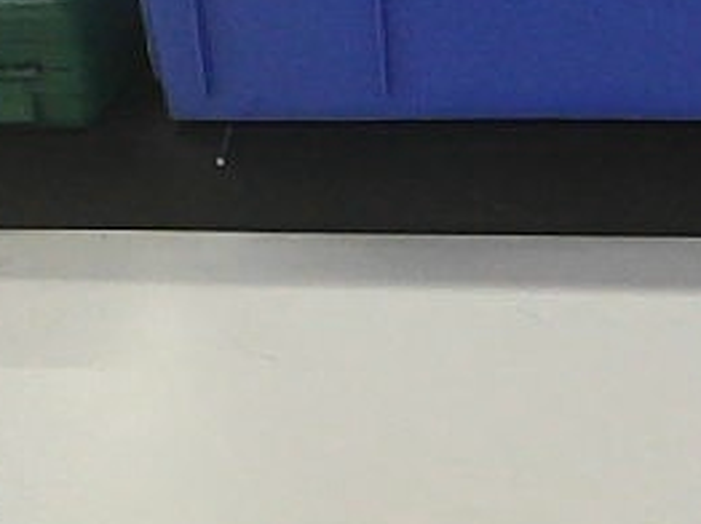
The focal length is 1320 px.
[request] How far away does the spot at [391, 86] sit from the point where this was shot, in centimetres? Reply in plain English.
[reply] Along the camera's viewing axis, the spot at [391, 86] is 71.4 cm out.
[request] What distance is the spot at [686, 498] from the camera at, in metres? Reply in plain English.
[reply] The depth of the spot at [686, 498] is 0.465 m.
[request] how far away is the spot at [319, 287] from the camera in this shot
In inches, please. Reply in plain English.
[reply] The spot at [319, 287] has a depth from the camera of 25.2 in.
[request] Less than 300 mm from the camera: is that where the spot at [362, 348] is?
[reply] No
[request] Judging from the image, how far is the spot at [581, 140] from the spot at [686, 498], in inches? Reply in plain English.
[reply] In the real scene, the spot at [581, 140] and the spot at [686, 498] are separated by 11.1 in, point to point.
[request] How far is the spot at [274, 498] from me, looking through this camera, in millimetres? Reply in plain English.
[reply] From where the picture was taken, the spot at [274, 498] is about 485 mm away.
